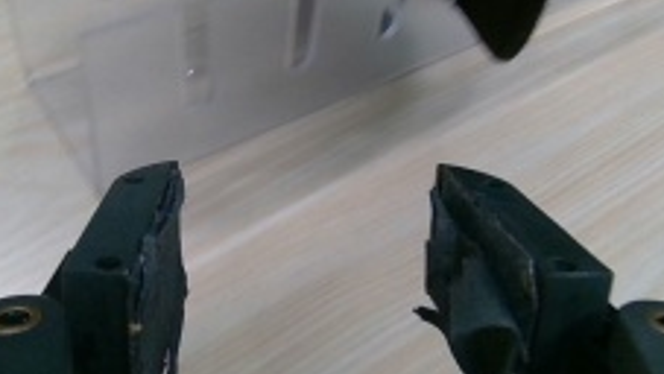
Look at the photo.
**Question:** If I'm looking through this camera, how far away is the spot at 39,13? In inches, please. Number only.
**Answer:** 8.1

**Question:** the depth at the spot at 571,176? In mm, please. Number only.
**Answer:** 251

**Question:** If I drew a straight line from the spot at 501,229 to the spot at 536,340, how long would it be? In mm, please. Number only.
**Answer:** 16

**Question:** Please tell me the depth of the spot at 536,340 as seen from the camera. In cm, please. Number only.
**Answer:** 7.8

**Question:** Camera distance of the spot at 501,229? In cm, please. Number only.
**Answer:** 8.8

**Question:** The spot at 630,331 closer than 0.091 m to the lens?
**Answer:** yes

